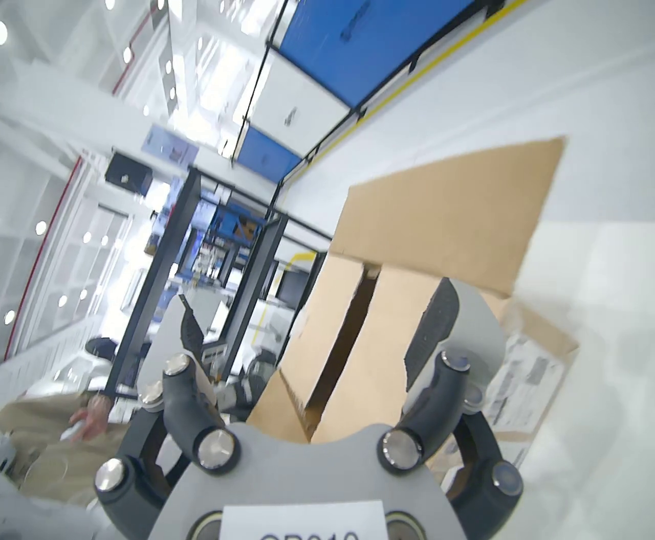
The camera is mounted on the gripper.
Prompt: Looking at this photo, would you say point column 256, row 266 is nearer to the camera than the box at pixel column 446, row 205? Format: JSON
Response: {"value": false}

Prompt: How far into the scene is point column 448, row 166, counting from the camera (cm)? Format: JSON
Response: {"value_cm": 23.9}

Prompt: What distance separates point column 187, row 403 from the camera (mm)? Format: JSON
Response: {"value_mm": 69}

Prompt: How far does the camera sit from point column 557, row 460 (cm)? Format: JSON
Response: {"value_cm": 20.7}

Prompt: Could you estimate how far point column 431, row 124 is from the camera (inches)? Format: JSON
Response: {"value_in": 62.3}

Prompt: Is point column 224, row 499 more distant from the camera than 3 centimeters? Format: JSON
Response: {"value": true}

